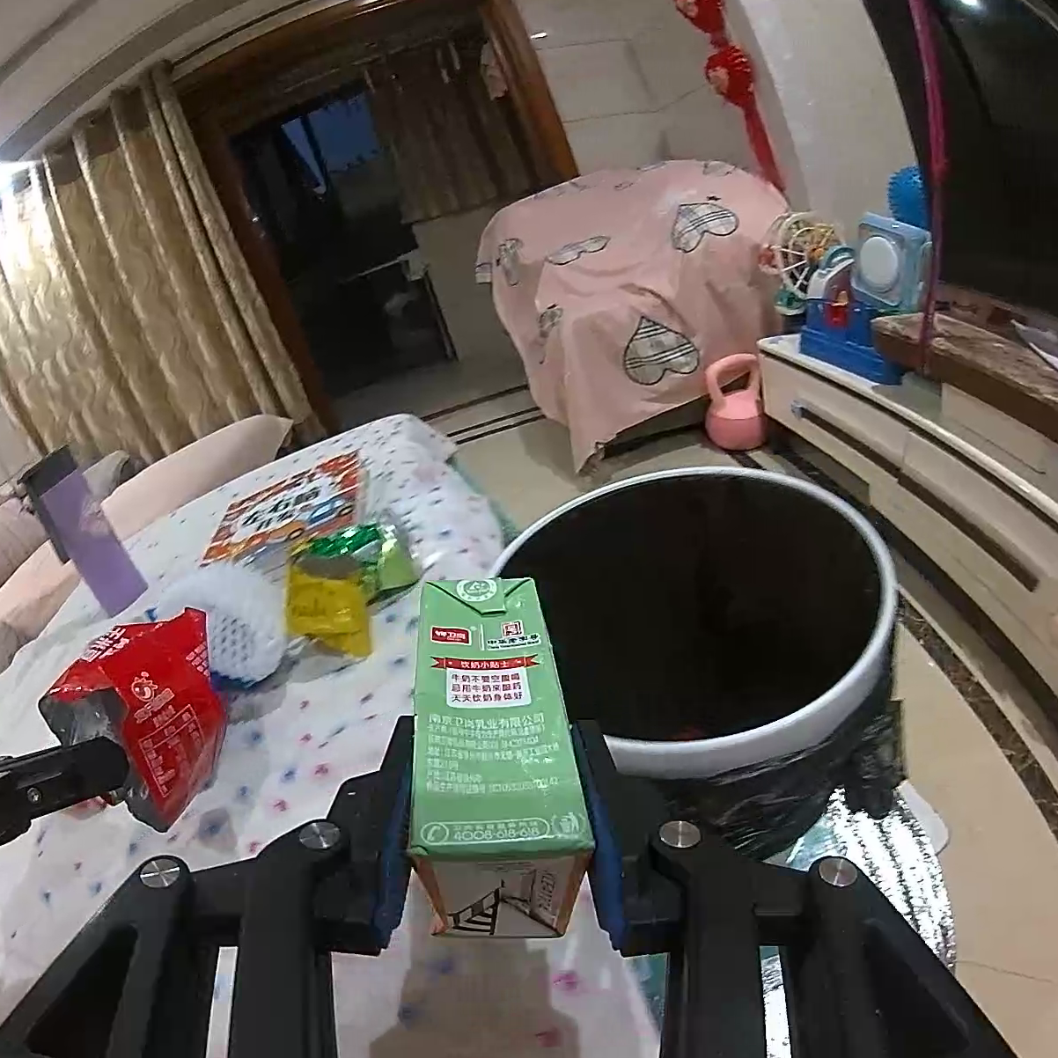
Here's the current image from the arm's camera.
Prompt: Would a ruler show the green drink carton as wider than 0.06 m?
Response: No

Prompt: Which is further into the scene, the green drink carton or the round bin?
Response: The round bin

